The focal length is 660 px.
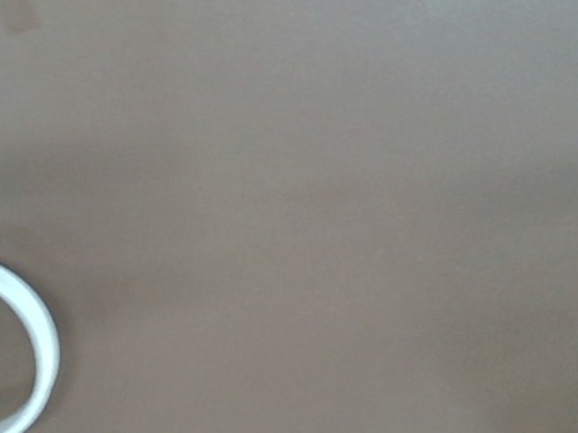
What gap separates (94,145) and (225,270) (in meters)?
0.14

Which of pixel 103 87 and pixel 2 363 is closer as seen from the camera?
pixel 103 87

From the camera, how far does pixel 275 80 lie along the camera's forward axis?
47.0 cm

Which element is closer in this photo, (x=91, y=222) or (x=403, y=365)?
(x=91, y=222)

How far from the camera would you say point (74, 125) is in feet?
1.50

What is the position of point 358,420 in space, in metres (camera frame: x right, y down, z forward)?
(0.055, 0.165, 0.549)

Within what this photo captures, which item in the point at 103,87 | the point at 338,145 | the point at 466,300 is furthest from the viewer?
the point at 466,300

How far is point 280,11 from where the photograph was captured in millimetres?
459

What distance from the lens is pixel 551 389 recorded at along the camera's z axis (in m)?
0.56

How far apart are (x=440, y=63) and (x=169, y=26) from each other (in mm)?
193

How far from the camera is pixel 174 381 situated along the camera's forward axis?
51.7cm

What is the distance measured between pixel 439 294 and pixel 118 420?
0.27 meters

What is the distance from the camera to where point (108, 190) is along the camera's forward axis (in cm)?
47.2

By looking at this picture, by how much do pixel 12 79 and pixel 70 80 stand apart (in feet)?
0.13

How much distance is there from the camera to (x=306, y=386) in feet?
1.75

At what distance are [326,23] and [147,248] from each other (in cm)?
20.7

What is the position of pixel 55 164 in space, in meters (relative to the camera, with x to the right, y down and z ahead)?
(-0.169, -0.038, 0.461)

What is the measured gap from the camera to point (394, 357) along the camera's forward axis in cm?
53.8

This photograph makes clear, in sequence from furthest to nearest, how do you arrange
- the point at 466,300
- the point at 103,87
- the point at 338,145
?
the point at 466,300
the point at 338,145
the point at 103,87

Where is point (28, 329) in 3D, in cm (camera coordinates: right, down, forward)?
(-20.1, 8.8, 49.0)

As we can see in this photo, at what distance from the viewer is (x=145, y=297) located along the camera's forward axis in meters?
0.50

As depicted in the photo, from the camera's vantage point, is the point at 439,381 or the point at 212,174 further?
the point at 439,381

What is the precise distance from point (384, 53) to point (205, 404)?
301 millimetres
